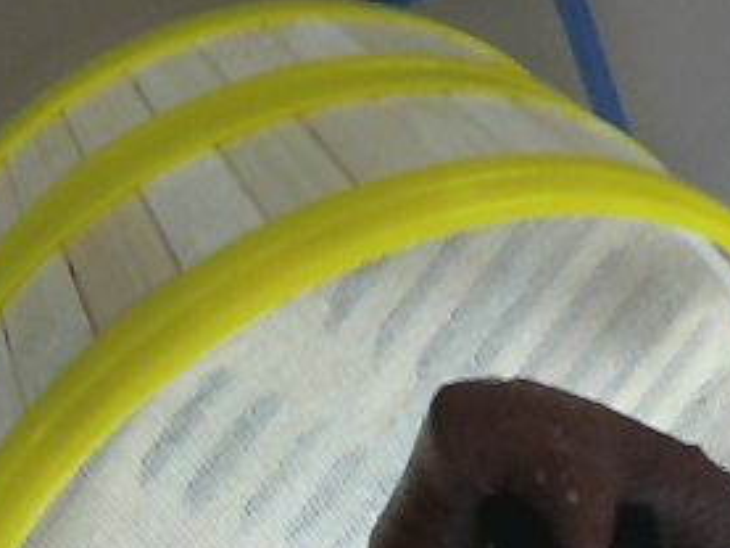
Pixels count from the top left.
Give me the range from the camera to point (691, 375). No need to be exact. Maybe 317 mm.
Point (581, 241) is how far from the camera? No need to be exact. It's 284 mm away.
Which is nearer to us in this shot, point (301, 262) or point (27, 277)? It looks like point (301, 262) is nearer.
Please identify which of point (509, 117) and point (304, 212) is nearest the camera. Point (304, 212) is in front.
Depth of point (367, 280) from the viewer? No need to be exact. I'd estimate 267 mm.
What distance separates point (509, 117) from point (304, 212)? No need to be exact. Estimated: 59 mm.
